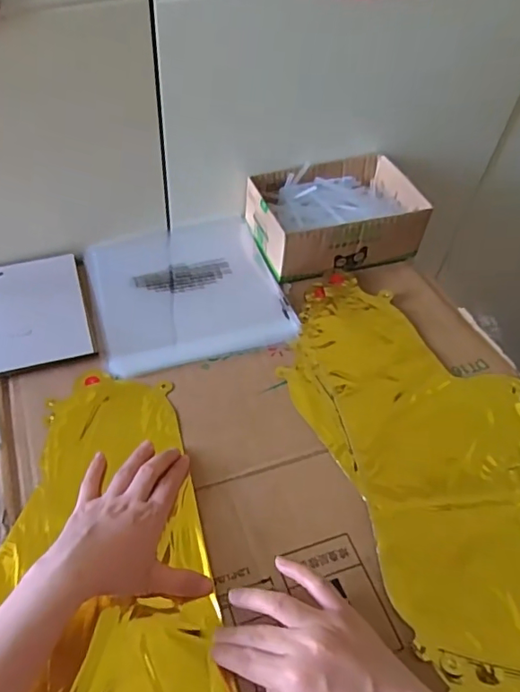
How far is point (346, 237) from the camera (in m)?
0.609
